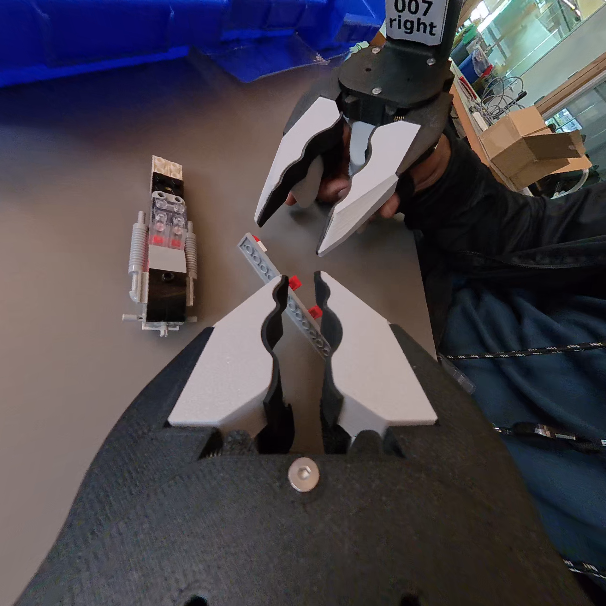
nearest to cam (the surface at (384, 389)|the surface at (492, 374)) ... The surface at (384, 389).
depth at the surface at (14, 529) ... 0.085 m.
viewer distance to the surface at (281, 242) ... 0.203 m.
dist the surface at (492, 374) to the surface at (337, 510) ... 0.278 m.
d(the surface at (106, 2), the surface at (14, 529)) ... 0.221 m.
measured depth of the surface at (337, 510) ... 0.045 m.
the surface at (158, 302) depth from viewpoint ... 0.115 m.
the surface at (106, 2) distance to camera ... 0.120 m.
